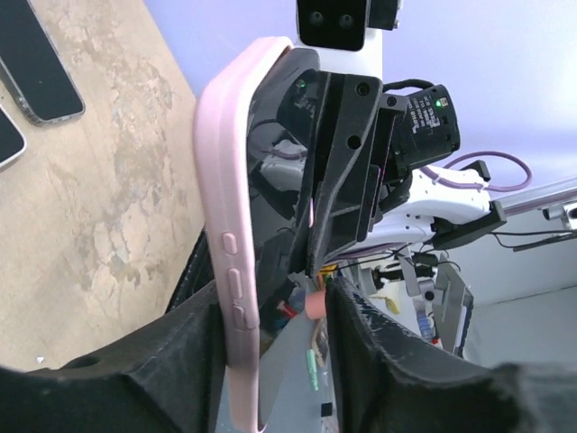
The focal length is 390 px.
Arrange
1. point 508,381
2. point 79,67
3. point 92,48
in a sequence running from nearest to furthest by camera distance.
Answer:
point 508,381 → point 79,67 → point 92,48

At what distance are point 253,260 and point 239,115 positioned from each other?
0.038 metres

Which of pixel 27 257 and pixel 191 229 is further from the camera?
pixel 191 229

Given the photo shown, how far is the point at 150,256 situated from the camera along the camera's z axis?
47.3cm

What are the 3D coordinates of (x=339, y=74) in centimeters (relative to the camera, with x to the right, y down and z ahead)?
(3.0, -8.3, 22.7)

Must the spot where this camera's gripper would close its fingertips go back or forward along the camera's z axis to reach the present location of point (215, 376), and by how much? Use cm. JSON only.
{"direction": "back", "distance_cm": 4.1}

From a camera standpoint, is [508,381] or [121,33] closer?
[508,381]

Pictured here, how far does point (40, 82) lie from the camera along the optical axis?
0.374m

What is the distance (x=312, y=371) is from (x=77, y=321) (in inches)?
24.06

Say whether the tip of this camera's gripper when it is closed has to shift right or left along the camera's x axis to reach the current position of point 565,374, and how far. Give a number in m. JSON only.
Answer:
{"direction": "right", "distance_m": 0.026}

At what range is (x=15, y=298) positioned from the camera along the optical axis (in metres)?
0.305

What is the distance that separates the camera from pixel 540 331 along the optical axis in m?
2.950

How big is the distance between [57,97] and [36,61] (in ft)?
0.116

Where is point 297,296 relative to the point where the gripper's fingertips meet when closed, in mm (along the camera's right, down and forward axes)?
(7, 10, 28)

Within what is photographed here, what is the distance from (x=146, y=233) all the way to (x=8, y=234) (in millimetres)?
171

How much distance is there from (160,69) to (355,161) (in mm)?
522

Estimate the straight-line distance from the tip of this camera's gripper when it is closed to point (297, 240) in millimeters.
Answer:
34

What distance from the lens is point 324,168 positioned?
20.8cm

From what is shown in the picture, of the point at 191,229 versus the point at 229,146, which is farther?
the point at 191,229

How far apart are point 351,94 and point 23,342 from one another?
0.993 feet

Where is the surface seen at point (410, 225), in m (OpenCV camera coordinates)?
(0.175, 0.012, 0.547)

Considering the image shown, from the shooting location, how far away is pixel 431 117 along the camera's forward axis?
29.6 cm

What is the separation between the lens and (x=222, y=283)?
0.106 m

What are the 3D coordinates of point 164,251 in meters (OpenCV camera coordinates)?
(-0.159, 0.045, 0.502)

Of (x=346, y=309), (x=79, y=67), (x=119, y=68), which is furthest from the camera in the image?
(x=119, y=68)

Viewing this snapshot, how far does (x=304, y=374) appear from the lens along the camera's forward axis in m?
0.819

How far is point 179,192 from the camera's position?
577 millimetres
